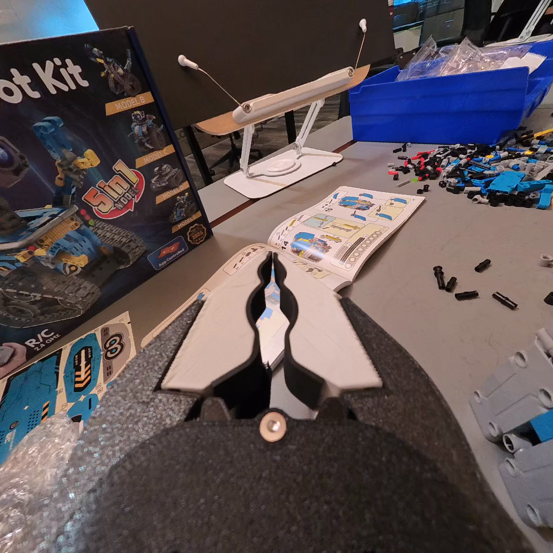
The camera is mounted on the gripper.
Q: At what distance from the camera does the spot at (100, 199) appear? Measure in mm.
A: 233
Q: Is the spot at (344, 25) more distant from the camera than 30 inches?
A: No.
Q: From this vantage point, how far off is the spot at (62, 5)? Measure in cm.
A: 273.2
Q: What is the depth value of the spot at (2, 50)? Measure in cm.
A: 15.9
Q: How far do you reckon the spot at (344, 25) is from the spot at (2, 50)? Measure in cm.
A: 42.7
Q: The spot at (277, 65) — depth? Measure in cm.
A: 33.1
